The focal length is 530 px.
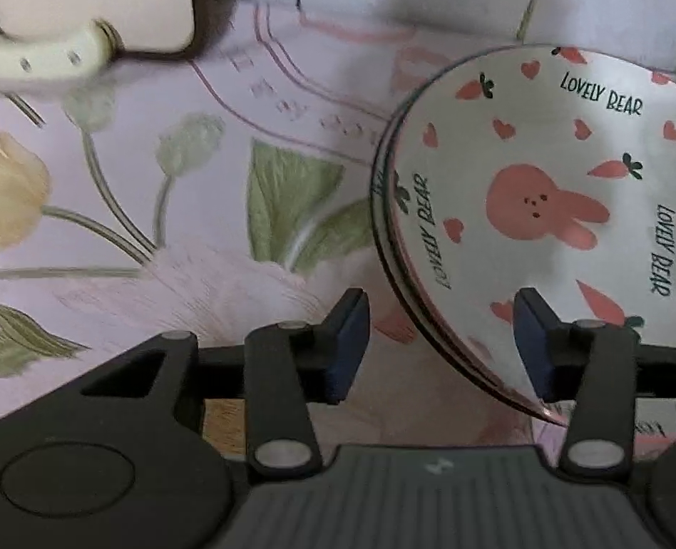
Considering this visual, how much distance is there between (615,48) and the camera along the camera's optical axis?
0.309m

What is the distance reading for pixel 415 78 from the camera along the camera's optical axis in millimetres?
291

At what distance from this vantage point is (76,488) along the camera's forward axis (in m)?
0.058

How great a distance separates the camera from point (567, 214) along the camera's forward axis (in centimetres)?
21.1

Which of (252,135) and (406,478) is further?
(252,135)

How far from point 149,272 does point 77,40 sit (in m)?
0.152

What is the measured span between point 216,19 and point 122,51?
0.064 metres

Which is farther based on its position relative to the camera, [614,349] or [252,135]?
[252,135]

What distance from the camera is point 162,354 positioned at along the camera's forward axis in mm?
97

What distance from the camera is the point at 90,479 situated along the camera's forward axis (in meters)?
0.060

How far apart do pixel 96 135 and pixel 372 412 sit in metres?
0.204

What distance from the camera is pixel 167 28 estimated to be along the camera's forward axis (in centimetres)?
27.5

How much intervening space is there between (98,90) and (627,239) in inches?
11.59

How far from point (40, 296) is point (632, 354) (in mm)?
242

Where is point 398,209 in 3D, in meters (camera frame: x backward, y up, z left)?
(-0.181, 0.022, -0.021)

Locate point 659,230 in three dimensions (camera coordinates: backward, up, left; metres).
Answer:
(-0.208, 0.016, -0.143)

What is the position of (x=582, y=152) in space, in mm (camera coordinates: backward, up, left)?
(-224, 55, -113)

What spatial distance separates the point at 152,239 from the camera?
0.796ft

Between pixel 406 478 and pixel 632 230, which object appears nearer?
pixel 406 478

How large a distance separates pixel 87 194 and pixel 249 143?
0.298ft

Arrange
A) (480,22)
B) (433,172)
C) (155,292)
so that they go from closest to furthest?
1. (433,172)
2. (155,292)
3. (480,22)

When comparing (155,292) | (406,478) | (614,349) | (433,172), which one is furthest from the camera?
(155,292)

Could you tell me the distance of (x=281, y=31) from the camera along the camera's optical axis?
304 mm
